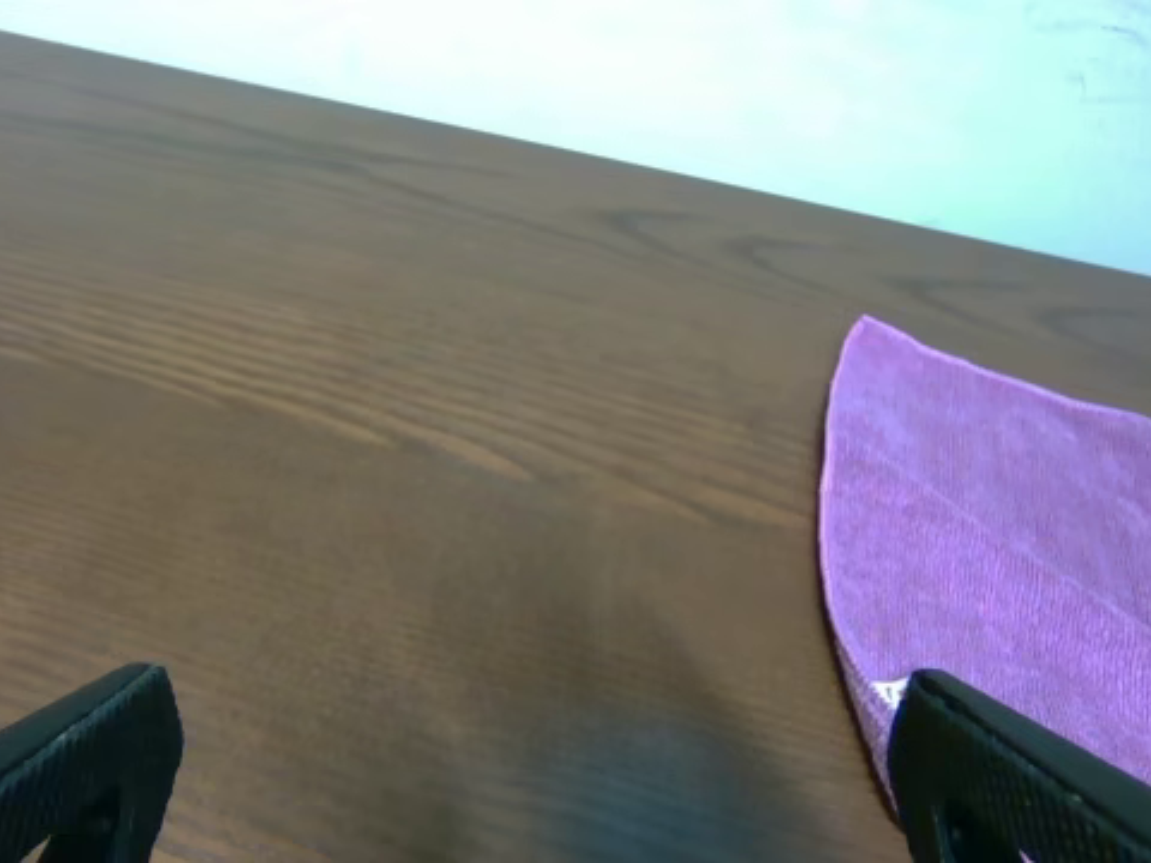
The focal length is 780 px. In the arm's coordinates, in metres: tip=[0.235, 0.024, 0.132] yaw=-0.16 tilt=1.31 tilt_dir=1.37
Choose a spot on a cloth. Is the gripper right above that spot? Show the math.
Cloth: pixel (1058, 542)
Where the gripper would land: below the image
Offset right in the image ≈ 0.258 m
Offset up in the image ≈ 0.175 m
Image right, in the arm's axes = (cos(yaw), sin(yaw)) = (cos(-0.16), sin(-0.16)) = (0.987, -0.159)
Image up, in the arm's axes = (-sin(yaw), cos(yaw)) = (0.159, 0.987)
Move = offset right · image right + offset up · image up = 0.258 · (0.987, -0.159) + 0.175 · (0.159, 0.987) = (0.282, 0.132) m
Goal = tip + move = (0.235, 0.024) + (0.282, 0.132) = (0.517, 0.156) m
Length of the move = √(0.282² + 0.132²) = 0.311 m
Lined up (within 0.02 m)? 0.311 ≥ 0.02, so no
